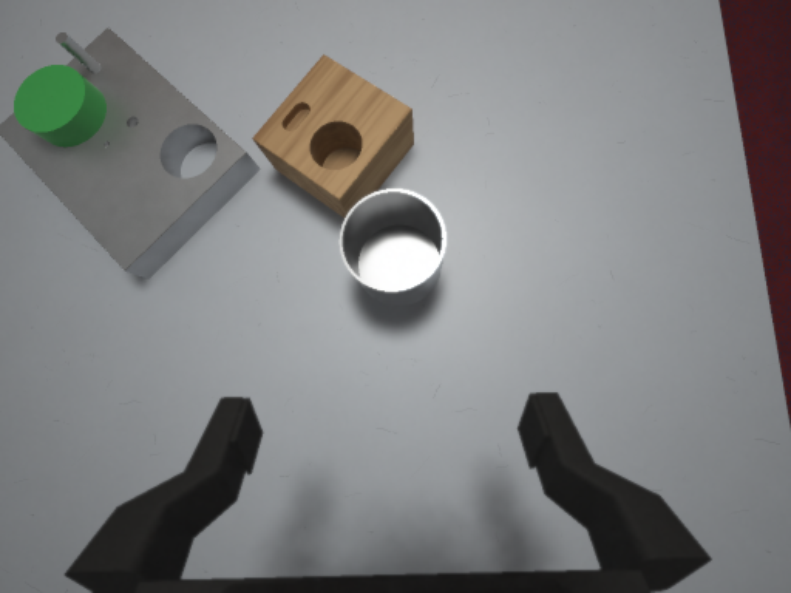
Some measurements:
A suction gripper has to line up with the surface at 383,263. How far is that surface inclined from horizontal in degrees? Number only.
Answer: 0
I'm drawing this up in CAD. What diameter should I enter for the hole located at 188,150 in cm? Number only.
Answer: 4.3
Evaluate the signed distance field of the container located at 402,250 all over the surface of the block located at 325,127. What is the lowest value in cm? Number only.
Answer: 1.7
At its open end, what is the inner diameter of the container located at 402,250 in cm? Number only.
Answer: 5.8
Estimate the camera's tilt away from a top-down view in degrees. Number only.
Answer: 11
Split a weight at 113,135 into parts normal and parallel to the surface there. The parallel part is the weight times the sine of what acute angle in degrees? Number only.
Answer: 1
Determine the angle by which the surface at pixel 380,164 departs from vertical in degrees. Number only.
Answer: 0
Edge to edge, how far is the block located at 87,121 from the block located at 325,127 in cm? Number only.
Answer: 1.2
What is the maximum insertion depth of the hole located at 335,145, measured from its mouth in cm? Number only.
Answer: 3.1
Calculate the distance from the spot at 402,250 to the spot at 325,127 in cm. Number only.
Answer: 9.8
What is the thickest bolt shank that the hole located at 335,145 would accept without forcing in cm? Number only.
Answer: 3.5
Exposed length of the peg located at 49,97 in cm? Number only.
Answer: 1.8
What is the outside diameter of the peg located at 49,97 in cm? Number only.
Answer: 5.5
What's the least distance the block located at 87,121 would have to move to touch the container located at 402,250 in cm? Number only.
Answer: 10.3
